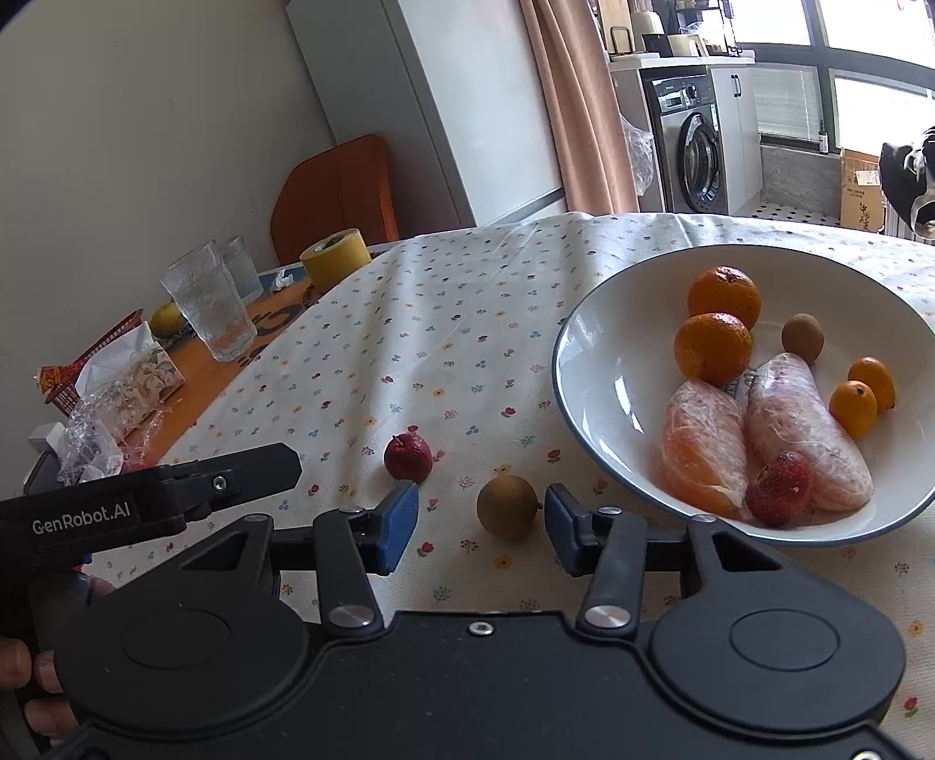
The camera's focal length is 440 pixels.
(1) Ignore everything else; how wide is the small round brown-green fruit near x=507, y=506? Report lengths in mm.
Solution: Edge to edge, the small round brown-green fruit near x=507, y=506 spans 25 millimeters.
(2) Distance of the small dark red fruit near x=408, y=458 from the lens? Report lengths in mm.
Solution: The small dark red fruit near x=408, y=458 appears at a camera distance of 205 millimeters.
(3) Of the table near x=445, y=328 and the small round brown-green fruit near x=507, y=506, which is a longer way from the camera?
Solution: Measured from the camera, the farther of the table near x=445, y=328 and the small round brown-green fruit near x=507, y=506 is the table.
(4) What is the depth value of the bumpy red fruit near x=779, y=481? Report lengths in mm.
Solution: From the viewpoint of this photo, the bumpy red fruit near x=779, y=481 is 114 millimeters away.
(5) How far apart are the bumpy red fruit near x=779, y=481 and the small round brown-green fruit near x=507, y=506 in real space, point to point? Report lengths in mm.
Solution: The vector from the bumpy red fruit near x=779, y=481 to the small round brown-green fruit near x=507, y=506 has a length of 100 millimeters.
